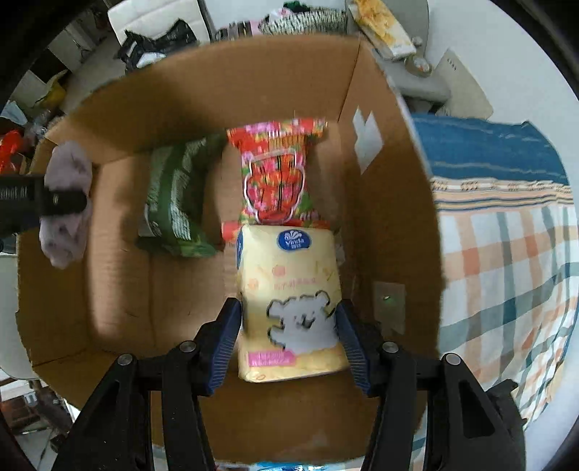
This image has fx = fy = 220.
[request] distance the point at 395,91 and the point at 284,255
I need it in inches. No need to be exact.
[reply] Around 4 inches.
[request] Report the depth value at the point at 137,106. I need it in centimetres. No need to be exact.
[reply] Around 13 centimetres.
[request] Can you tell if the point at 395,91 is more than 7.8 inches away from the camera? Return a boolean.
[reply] False
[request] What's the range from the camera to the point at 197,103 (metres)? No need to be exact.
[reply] Around 0.15 metres.
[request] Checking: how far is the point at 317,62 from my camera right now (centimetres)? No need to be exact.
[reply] Around 12 centimetres.
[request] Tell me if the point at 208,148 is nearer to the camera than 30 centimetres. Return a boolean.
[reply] True
